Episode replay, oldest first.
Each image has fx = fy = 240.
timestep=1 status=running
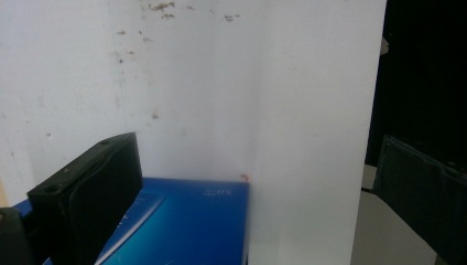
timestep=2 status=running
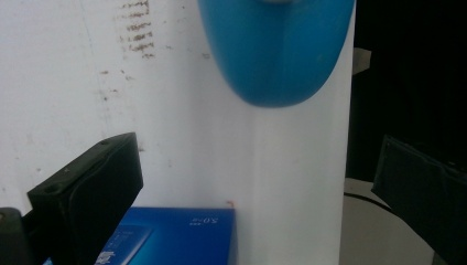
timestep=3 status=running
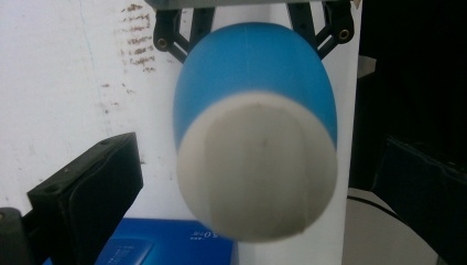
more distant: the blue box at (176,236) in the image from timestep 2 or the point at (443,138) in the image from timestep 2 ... the point at (443,138) in the image from timestep 2
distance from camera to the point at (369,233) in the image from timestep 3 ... 43 inches
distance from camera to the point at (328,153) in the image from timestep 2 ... 12 inches
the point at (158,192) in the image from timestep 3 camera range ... 13 inches
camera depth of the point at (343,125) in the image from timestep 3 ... 11 inches
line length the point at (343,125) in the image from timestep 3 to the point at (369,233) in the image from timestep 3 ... 42 inches
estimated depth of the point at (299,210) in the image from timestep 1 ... 12 inches
